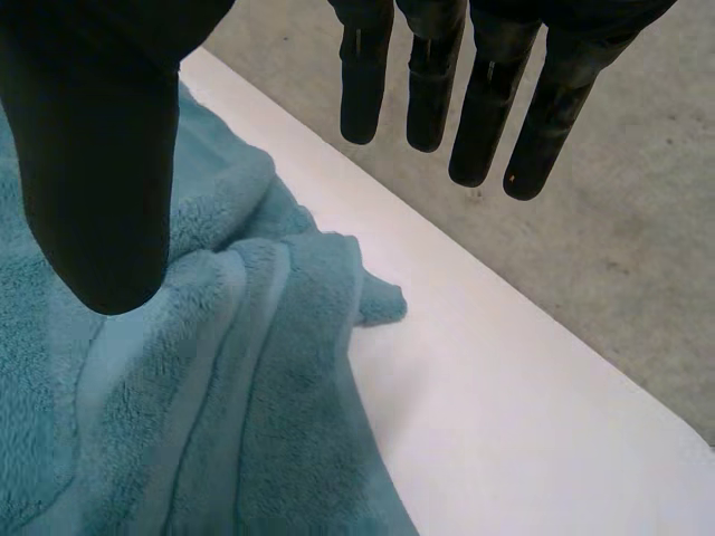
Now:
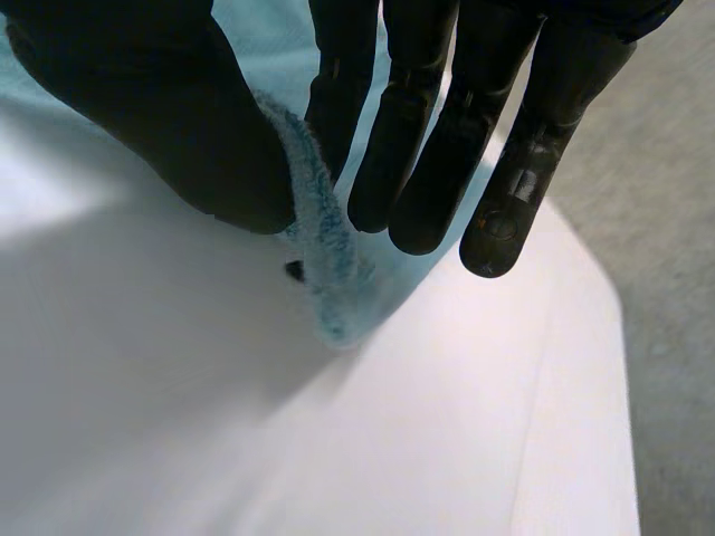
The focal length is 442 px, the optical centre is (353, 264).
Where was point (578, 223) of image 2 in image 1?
[643, 379]
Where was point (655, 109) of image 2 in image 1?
[679, 271]
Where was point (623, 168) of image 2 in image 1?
[669, 323]
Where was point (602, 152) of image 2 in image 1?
[644, 312]
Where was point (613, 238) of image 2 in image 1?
[685, 389]
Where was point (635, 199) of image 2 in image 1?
[692, 349]
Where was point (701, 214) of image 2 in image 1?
out of view
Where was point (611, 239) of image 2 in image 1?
[683, 390]
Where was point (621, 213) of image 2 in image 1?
[684, 364]
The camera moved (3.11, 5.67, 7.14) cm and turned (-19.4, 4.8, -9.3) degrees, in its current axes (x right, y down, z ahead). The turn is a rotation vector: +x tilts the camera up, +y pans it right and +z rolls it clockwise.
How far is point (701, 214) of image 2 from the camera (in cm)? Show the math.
In image 1: out of view, so can't triangulate
Depth by eye ≈ 51.3 cm
